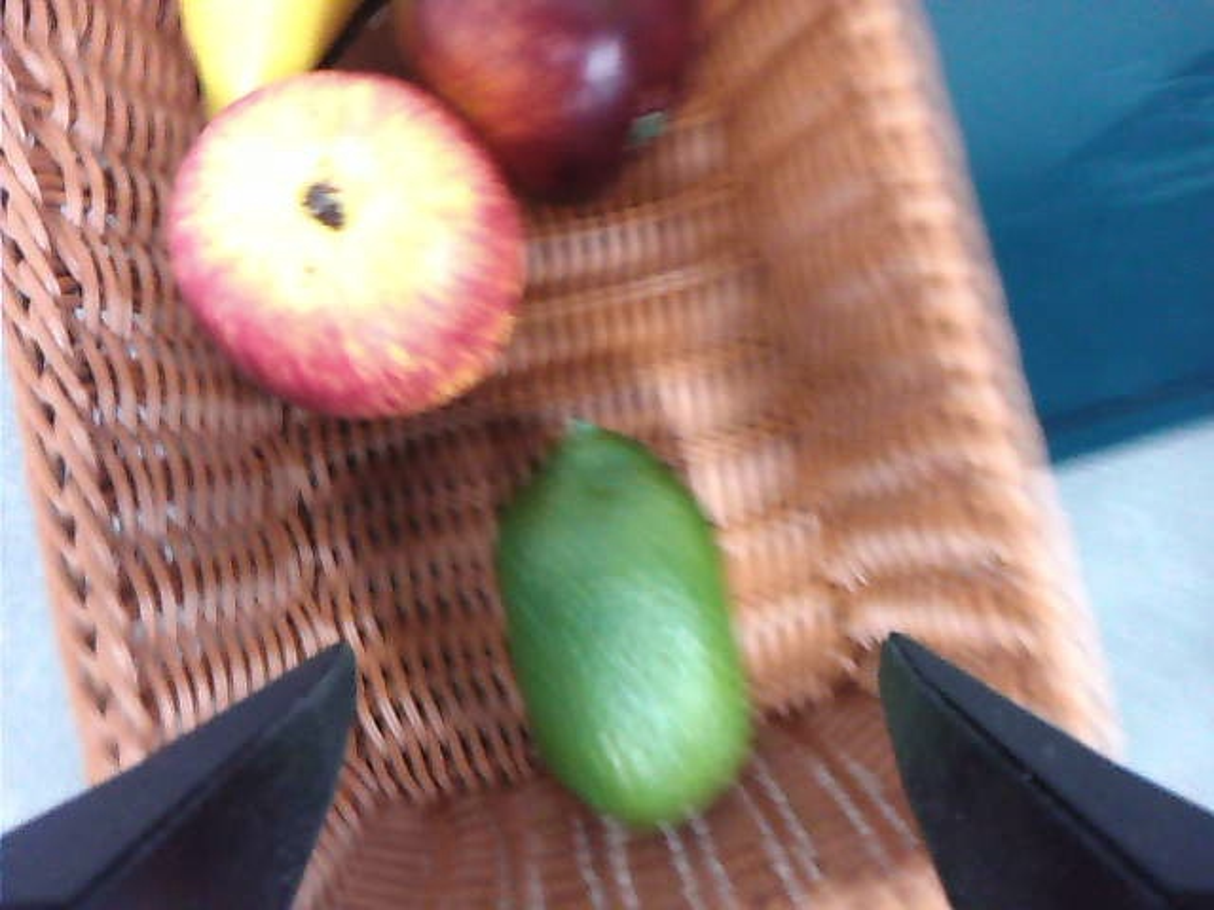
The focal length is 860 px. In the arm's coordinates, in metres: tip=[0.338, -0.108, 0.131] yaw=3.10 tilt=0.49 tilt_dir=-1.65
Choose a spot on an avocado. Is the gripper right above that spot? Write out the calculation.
Avocado: at (623, 655)
Going straight down, the gripper lands at: (621, 638)
Offset right in the picture ≈ 0.000 m
Offset up in the picture ≈ -0.003 m
Picture right, in the arm's axes = (cos(yaw), sin(yaw)) = (cos(3.10), sin(3.10)) = (-0.999, 0.042)
Picture up, in the arm's axes = (-sin(yaw), cos(yaw)) = (-0.042, -0.999)
Move = offset right × picture right + offset up × picture up = 0.000 × (-0.999, 0.042) + (-0.003) × (-0.042, -0.999) = (0.000, 0.003) m
Target = tip + move = (0.338, -0.108) + (0.000, 0.003) = (0.338, -0.105) m
Length of the move = √(0.000² + 0.003²) = 0.003 m
Lined up (within 0.02 m)? 0.003 < 0.02, so yes
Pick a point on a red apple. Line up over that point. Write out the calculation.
Red apple: at (344, 243)
Going straight down, the gripper lands at: (621, 638)
Offset right in the picture ≈ -0.051 m
Offset up in the picture ≈ 0.074 m
Picture right, in the arm's axes = (cos(yaw), sin(yaw)) = (cos(3.10), sin(3.10)) = (-0.999, 0.042)
Picture up, in the arm's axes = (-sin(yaw), cos(yaw)) = (-0.042, -0.999)
Move = offset right × picture right + offset up × picture up = -0.051 × (-0.999, 0.042) + 0.074 × (-0.042, -0.999) = (0.048, -0.076) m
Target = tip + move = (0.338, -0.108) + (0.048, -0.076) = (0.386, -0.184) m
Length of the move = √(0.048² + (-0.076)²) = 0.090 m
Lined up to begin with (within 0.02 m)? 0.090 ≥ 0.02, so no
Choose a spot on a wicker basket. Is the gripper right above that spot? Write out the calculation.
Wicker basket: at (892, 473)
Going straight down, the gripper lands at: (621, 638)
Offset right in the picture ≈ 0.065 m
Offset up in the picture ≈ 0.036 m
Picture right, in the arm's axes = (cos(yaw), sin(yaw)) = (cos(3.10), sin(3.10)) = (-0.999, 0.042)
Picture up, in the arm's axes = (-sin(yaw), cos(yaw)) = (-0.042, -0.999)
Move = offset right × picture right + offset up × picture up = 0.065 × (-0.999, 0.042) + 0.036 × (-0.042, -0.999) = (-0.066, -0.033) m
Target = tip + move = (0.338, -0.108) + (-0.066, -0.033) = (0.272, -0.141) m
Length of the move = √((-0.066)² + (-0.033)²) = 0.074 m
Lined up (within 0.02 m)? 0.074 ≥ 0.02, so no
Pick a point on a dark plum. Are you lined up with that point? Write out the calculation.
Dark plum: at (551, 74)
Going straight down, the gripper lands at: (621, 638)
Offset right in the picture ≈ -0.014 m
Offset up in the picture ≈ 0.116 m
Picture right, in the arm's axes = (cos(yaw), sin(yaw)) = (cos(3.10), sin(3.10)) = (-0.999, 0.042)
Picture up, in the arm's axes = (-sin(yaw), cos(yaw)) = (-0.042, -0.999)
Move = offset right × picture right + offset up × picture up = -0.014 × (-0.999, 0.042) + 0.116 × (-0.042, -0.999) = (0.009, -0.116) m
Target = tip + move = (0.338, -0.108) + (0.009, -0.116) = (0.347, -0.224) m
Length of the move = √(0.009² + (-0.116)²) = 0.116 m
Lined up (within 0.02 m)? 0.116 ≥ 0.02, so no
